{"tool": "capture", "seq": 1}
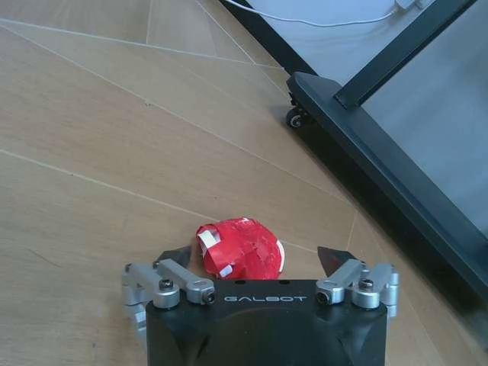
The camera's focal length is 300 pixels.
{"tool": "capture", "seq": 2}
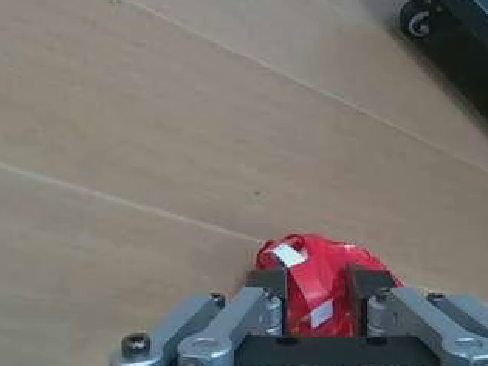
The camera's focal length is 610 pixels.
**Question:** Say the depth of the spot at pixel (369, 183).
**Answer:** 36.3 cm.

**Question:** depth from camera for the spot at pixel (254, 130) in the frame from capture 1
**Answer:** 47.4 cm.

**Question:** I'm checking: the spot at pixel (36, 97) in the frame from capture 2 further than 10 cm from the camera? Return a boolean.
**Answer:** True

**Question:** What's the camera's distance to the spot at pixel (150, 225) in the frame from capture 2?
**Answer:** 24.5 cm.

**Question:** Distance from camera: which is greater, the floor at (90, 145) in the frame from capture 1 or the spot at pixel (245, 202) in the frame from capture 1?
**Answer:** The spot at pixel (245, 202) in the frame from capture 1.

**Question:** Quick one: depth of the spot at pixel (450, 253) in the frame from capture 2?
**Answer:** 36.6 cm.

